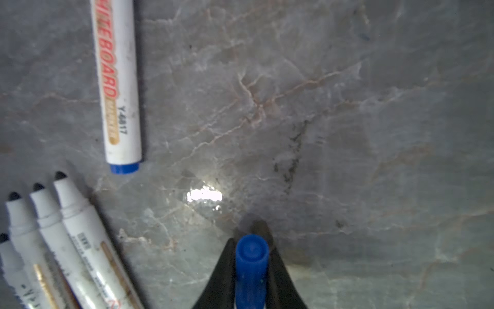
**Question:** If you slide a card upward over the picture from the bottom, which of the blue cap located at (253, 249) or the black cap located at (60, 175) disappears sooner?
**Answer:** The blue cap

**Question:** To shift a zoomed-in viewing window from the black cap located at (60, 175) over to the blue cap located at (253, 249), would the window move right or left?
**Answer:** Right

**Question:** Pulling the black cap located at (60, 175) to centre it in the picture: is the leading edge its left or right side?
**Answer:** Right

